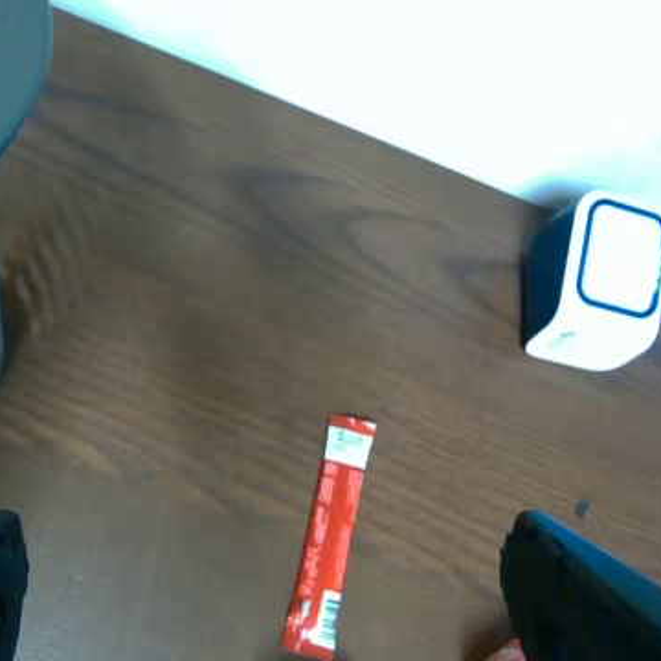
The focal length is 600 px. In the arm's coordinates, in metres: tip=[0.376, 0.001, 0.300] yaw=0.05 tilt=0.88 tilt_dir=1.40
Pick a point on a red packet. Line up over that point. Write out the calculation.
Red packet: pixel (314, 614)
Going straight down, the gripper lands at: (135, 569)
Offset right in the picture: about 0.115 m
Offset up in the picture: about -0.026 m
Picture right, in the arm's axes = (cos(yaw), sin(yaw)) = (cos(0.05), sin(0.05)) = (0.999, 0.050)
Picture up, in the arm's axes = (-sin(yaw), cos(yaw)) = (-0.050, 0.999)
Move = offset right * picture right + offset up * picture up = 0.115 * (0.999, 0.050) + (-0.026) * (-0.050, 0.999) = (0.116, -0.020) m
Goal = tip + move = (0.376, 0.001) + (0.116, -0.020) = (0.492, -0.019) m
Length of the move = sqrt(0.116^2 + (-0.020)^2) = 0.118 m
Lined up to begin with (within 0.02 m)? 0.118 >= 0.02, so no
